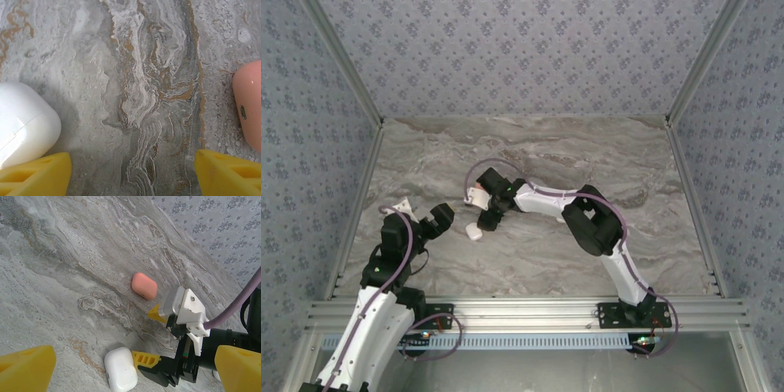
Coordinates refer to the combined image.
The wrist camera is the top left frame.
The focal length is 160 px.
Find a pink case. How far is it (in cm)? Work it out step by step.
Position in the image: (249, 106)
Endpoints: (246, 64), (246, 141)
Span in pixels = 141 - 64 = 77 px
Real span: about 4.9 cm
Depth = focal length * real span / span in pixels = 160 * 4.9 / 77 = 10.2 cm
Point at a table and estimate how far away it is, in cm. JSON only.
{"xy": [134, 81], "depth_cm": 10.4}
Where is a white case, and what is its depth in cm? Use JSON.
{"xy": [24, 122], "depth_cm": 7.6}
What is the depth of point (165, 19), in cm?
11.0
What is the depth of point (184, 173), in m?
0.10
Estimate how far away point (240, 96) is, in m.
0.10
